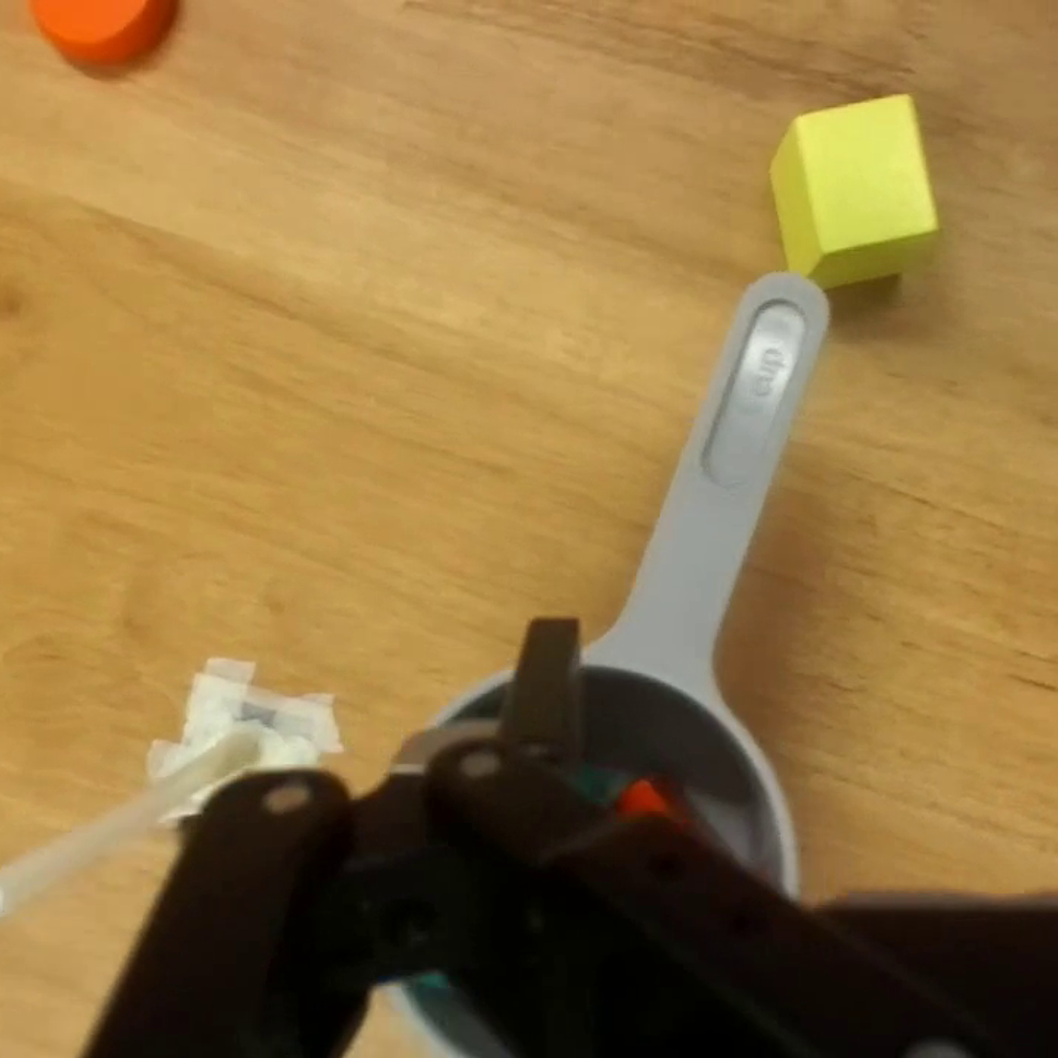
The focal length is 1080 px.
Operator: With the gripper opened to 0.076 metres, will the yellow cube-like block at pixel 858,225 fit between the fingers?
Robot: Yep
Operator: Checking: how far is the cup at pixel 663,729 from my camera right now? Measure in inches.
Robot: 9.2 inches
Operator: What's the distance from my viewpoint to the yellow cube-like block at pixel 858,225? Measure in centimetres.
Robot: 24.8 centimetres
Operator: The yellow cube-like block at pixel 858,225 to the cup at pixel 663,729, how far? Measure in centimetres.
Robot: 12.3 centimetres
